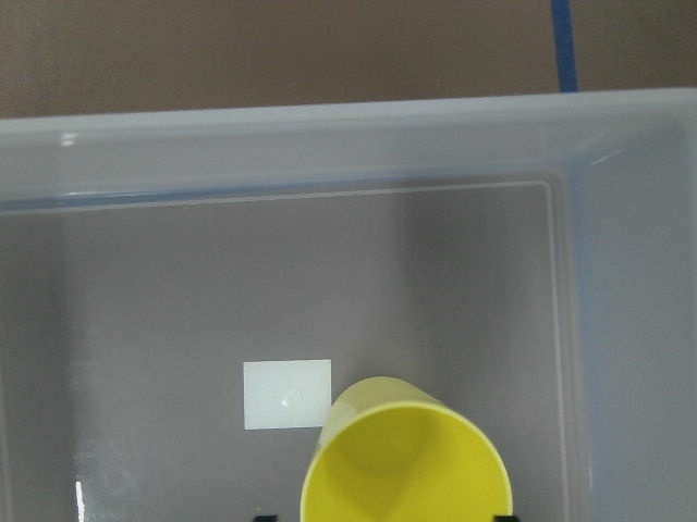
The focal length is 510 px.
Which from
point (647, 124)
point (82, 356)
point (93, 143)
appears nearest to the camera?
point (93, 143)

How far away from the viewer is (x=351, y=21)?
25.9 cm

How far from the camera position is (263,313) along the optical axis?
258 millimetres

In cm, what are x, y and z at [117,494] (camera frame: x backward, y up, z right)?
(-25.4, -11.6, -11.7)

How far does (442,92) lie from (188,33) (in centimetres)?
13.2

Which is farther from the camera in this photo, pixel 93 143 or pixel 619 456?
pixel 619 456

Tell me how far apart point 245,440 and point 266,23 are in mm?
213

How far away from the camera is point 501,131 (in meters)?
0.198

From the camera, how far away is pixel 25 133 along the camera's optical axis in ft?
0.508

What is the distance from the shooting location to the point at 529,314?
267 millimetres

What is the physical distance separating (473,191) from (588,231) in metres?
0.066

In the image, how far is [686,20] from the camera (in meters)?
0.271

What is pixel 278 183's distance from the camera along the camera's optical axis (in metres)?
0.256

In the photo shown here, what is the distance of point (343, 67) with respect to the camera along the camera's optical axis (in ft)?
0.851

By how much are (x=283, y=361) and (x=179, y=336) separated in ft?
0.177

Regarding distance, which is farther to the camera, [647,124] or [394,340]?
[394,340]

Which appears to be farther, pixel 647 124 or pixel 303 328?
pixel 303 328

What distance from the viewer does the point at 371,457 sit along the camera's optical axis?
0.854 ft

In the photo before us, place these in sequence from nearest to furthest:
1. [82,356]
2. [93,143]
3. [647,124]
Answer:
[93,143]
[647,124]
[82,356]

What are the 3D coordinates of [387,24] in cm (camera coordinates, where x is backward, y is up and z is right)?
(-26.1, 12.3, 2.0)

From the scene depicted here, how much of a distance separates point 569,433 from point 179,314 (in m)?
0.213

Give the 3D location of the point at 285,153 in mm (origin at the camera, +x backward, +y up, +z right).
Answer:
(-209, 45, -26)

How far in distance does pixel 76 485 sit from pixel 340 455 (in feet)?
0.436
